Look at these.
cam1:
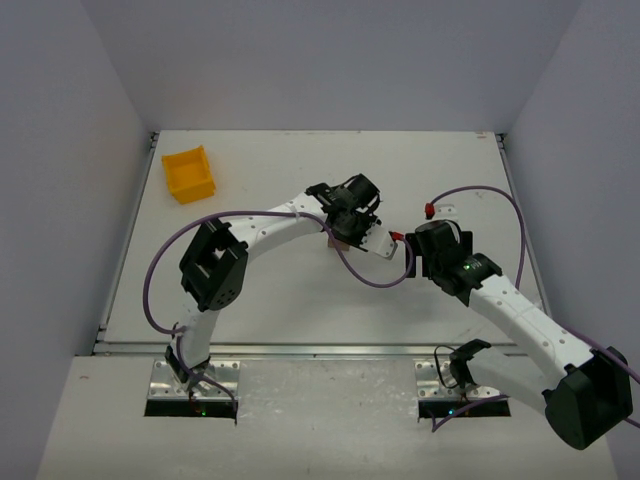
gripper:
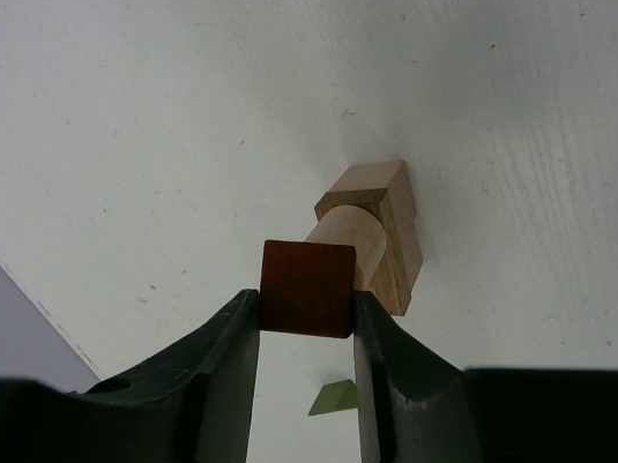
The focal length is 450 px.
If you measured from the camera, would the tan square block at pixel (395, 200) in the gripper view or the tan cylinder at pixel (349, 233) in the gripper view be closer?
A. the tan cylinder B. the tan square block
A
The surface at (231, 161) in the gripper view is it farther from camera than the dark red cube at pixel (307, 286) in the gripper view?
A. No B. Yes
B
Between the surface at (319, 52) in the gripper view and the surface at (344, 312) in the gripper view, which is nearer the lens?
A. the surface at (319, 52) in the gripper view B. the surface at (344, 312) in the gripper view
B
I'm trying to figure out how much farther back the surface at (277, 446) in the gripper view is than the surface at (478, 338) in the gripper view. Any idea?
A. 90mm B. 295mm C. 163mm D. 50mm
C
